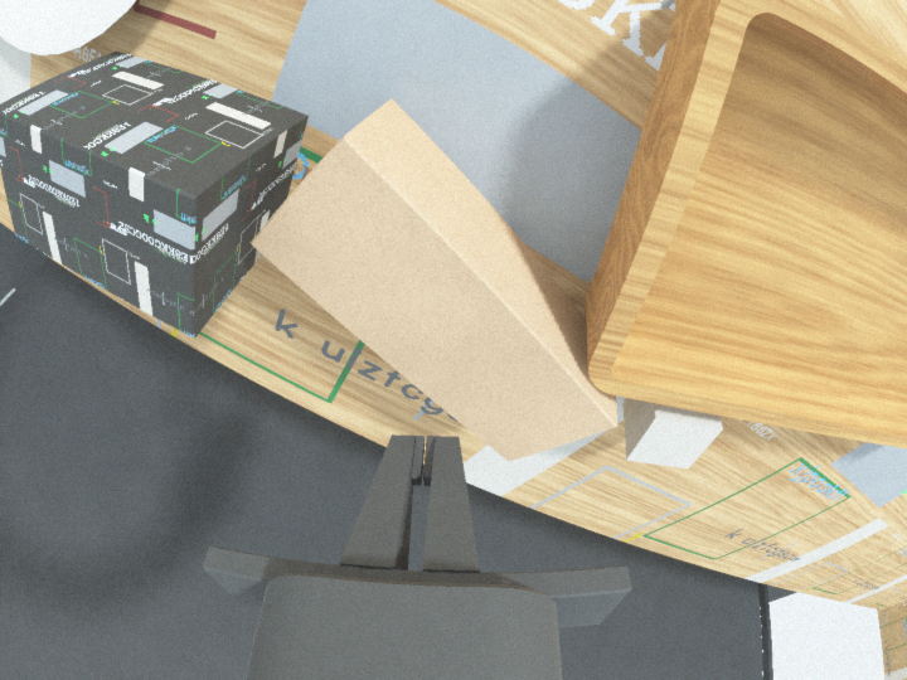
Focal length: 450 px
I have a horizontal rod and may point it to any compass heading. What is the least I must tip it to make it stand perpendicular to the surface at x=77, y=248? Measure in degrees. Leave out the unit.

90

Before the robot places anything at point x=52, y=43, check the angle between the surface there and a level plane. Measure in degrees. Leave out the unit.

10

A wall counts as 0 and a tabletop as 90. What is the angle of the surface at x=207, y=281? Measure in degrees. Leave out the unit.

0

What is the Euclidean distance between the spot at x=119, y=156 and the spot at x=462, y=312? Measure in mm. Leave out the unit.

119

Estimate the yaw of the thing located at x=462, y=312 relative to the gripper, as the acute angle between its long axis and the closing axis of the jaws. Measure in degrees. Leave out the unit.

48

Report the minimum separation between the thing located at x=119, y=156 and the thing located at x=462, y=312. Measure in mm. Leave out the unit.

6

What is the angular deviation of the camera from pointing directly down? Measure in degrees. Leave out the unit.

45

